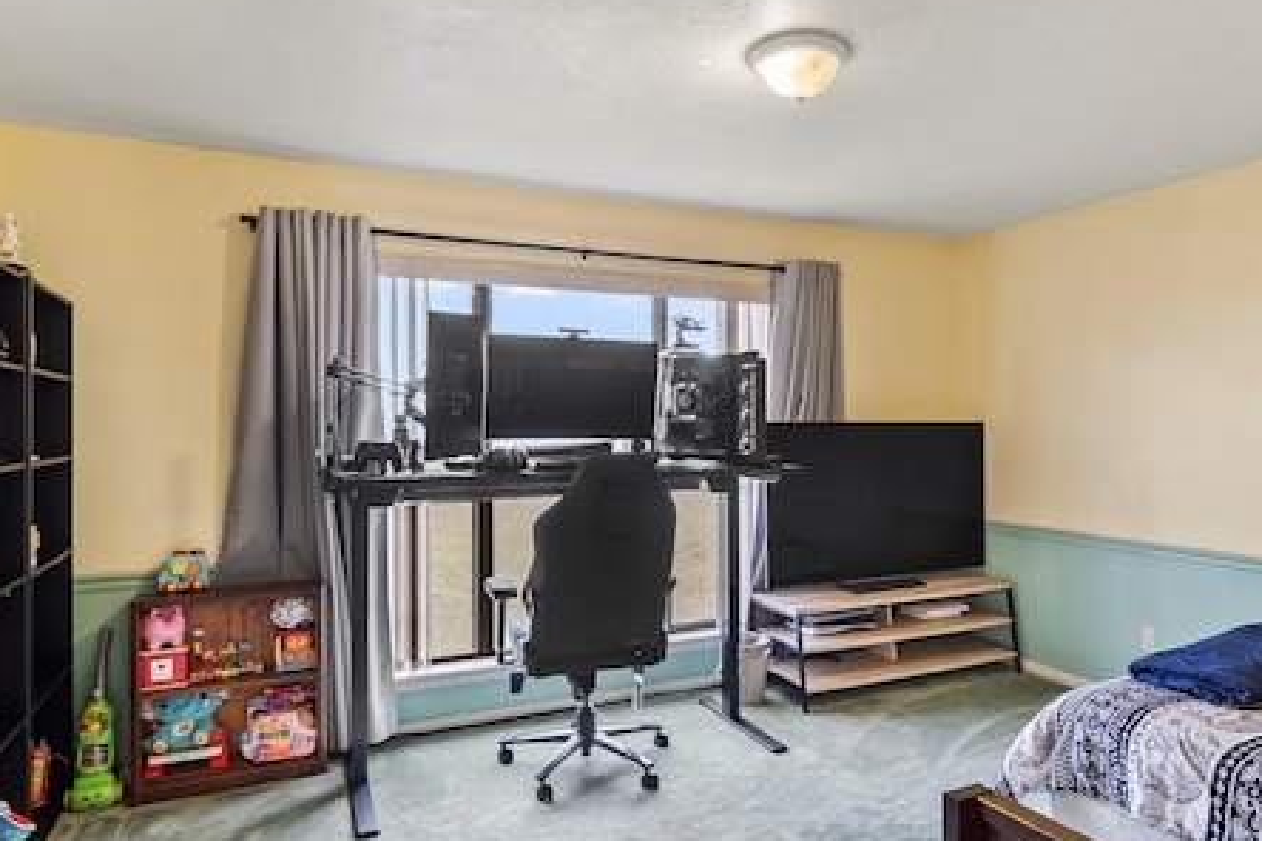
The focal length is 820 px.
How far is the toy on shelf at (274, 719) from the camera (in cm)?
307.0
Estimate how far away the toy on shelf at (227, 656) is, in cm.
303.7
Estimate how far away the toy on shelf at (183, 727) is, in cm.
294.1
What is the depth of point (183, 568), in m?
3.03
